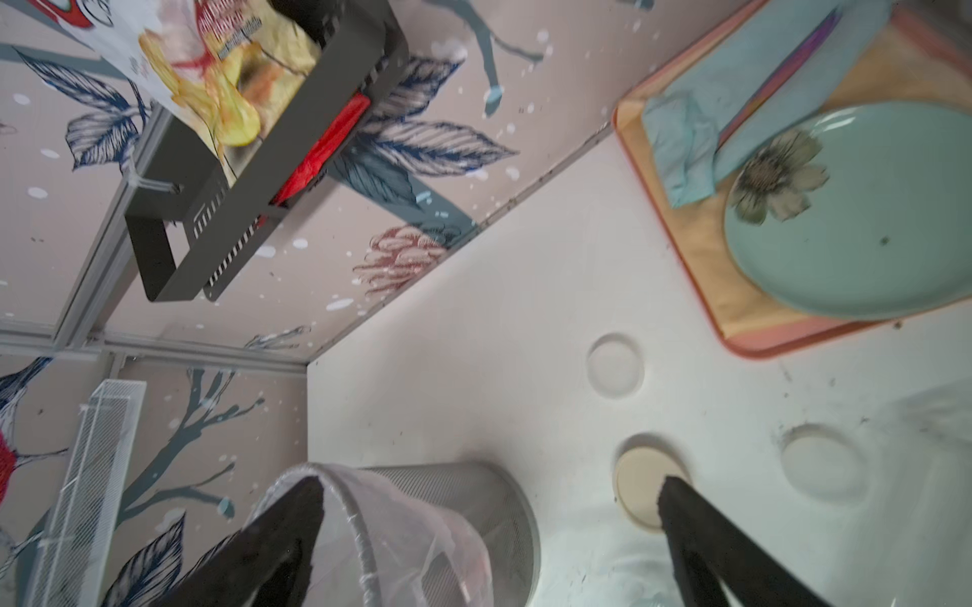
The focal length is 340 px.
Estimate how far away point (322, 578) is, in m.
0.387
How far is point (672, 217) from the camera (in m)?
0.422
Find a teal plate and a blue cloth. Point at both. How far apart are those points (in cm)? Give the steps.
Teal plate: pixel (868, 256), depth ≈ 31.0 cm
Blue cloth: pixel (686, 117), depth ≈ 42.3 cm
Difference across the image ≈ 20.2 cm
Depth difference = 42.3 - 31.0 = 11.3 cm
Total distance = sqrt(difference across the image^2 + depth difference^2) = sqrt(20.2^2 + 11.3^2) = 23.1 cm
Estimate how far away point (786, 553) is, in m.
0.308
